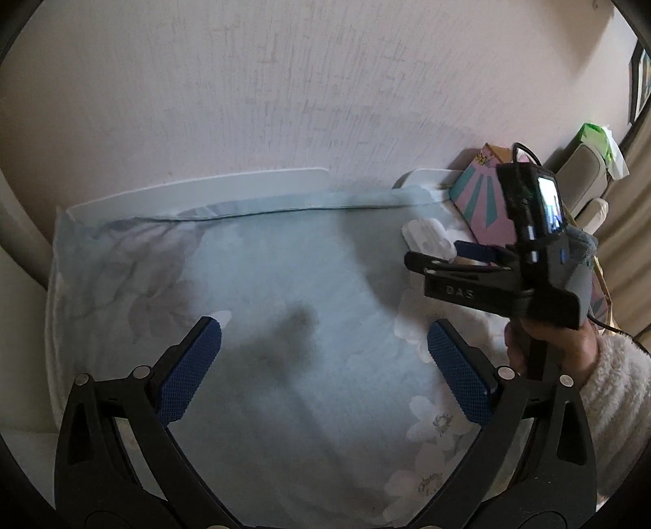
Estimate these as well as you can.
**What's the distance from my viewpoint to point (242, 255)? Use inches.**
8 in

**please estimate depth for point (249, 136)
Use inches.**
7 in

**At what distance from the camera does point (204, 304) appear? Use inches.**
7 in

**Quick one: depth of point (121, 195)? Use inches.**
6 in

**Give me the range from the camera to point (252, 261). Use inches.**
8 in

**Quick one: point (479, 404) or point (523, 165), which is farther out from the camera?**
point (523, 165)

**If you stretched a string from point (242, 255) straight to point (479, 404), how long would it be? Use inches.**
8 in

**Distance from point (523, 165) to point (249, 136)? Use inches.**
8 in

